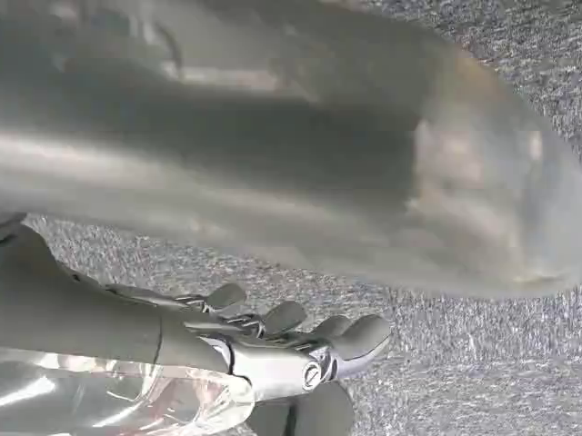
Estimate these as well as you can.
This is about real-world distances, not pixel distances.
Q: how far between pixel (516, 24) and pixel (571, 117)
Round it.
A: distance from pixel (516, 24) to pixel (571, 117) is roughly 0.18 metres
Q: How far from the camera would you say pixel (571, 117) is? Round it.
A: Along the camera's viewing axis, pixel (571, 117) is 0.65 metres out.
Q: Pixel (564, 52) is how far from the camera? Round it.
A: The photo places pixel (564, 52) at a depth of 0.62 metres.
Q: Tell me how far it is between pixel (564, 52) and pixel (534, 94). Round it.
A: Measured in 3D, the distance from pixel (564, 52) to pixel (534, 94) is 0.07 metres.
